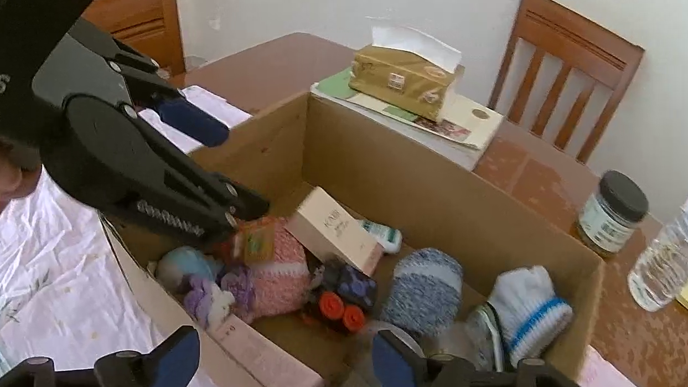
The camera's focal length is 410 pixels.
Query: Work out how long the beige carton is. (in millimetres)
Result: 78 millimeters
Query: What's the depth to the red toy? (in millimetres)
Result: 313 millimeters
